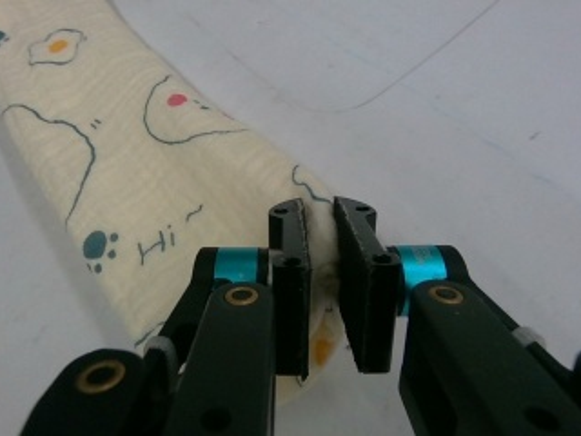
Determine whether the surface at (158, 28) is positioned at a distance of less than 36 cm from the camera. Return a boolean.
true
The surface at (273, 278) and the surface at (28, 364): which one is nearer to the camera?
the surface at (273, 278)
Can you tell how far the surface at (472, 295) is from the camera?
7 cm
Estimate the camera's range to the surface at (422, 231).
14 cm
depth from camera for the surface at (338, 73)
17 cm
